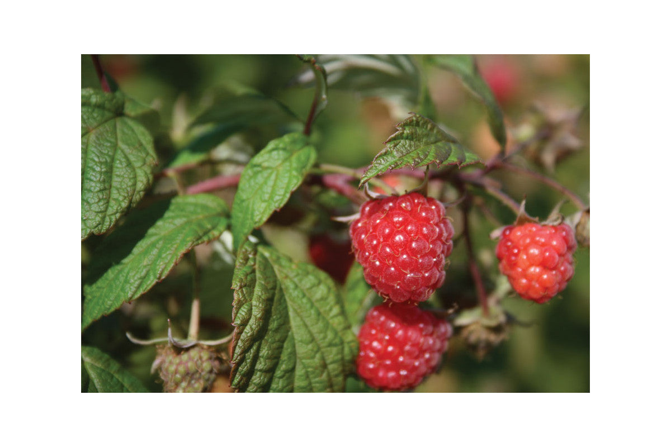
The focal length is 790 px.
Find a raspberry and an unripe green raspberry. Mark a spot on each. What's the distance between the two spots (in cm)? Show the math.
Raspberry: pixel (403, 246), depth ≈ 15.2 cm
Unripe green raspberry: pixel (187, 368), depth ≈ 16.3 cm
Difference in the image plane ≈ 5.0 cm
Depth difference = 16.3 - 15.2 = 1.1 cm
Distance = √(difference in the image plane² + depth difference²) = √(5.0² + 1.1²) = 5.1 cm
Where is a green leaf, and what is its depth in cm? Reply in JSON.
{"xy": [110, 161], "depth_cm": 16.3}
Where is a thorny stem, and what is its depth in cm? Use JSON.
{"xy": [473, 262], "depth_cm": 18.5}
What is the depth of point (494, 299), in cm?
19.5
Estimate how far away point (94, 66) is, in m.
0.18
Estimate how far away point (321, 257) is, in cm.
21.0
